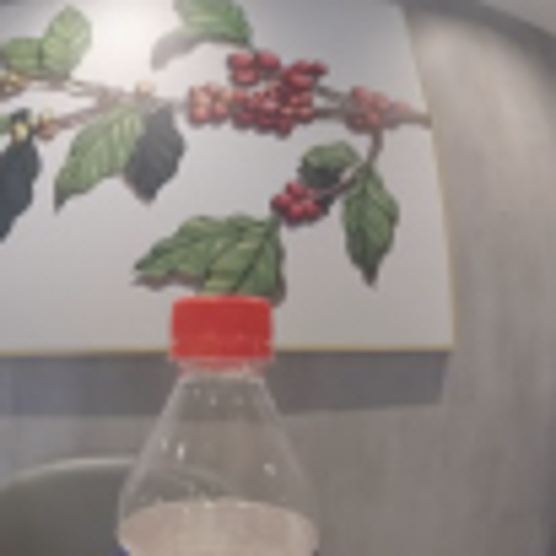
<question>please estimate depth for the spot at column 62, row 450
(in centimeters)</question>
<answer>110.3 cm.</answer>
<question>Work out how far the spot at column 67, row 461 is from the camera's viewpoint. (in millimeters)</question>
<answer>995 mm.</answer>
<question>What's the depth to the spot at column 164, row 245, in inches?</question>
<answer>47.1 in.</answer>
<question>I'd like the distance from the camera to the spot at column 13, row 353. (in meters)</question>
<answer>1.084 m.</answer>
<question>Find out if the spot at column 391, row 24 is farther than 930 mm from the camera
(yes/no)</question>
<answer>Yes.</answer>
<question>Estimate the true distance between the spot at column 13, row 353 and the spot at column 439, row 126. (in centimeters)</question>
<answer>146.6 cm.</answer>
